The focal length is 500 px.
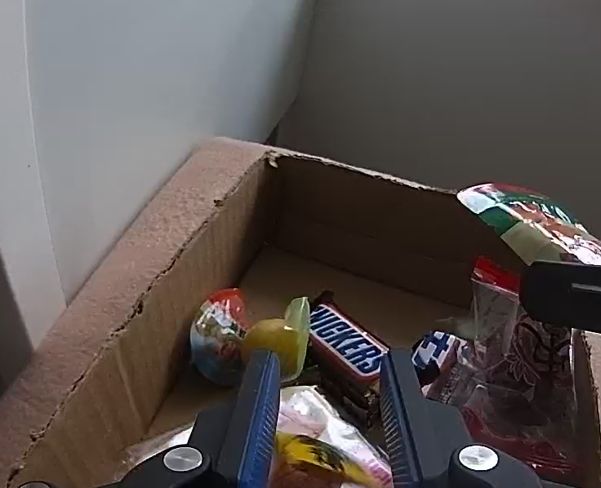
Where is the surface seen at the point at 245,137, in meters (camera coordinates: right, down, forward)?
(-0.061, -0.117, 0.541)

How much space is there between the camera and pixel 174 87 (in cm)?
31.7

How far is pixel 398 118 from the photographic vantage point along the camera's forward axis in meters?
0.770

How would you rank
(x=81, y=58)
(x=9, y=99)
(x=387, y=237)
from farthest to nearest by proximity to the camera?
(x=387, y=237), (x=81, y=58), (x=9, y=99)

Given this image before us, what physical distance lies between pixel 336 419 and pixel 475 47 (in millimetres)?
666

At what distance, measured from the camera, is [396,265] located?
0.276 m

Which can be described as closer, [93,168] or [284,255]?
[93,168]

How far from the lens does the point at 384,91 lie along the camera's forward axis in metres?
0.751

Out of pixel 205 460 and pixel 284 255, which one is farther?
pixel 284 255

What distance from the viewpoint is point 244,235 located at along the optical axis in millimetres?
254

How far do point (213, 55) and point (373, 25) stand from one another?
40.7cm

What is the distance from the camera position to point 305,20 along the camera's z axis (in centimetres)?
67.1

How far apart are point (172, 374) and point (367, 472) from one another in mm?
96

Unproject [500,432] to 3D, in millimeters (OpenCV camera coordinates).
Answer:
(68, 65, 154)

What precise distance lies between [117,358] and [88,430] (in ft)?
0.086

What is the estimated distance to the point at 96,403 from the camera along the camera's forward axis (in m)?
0.146

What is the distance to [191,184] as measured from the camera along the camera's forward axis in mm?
339
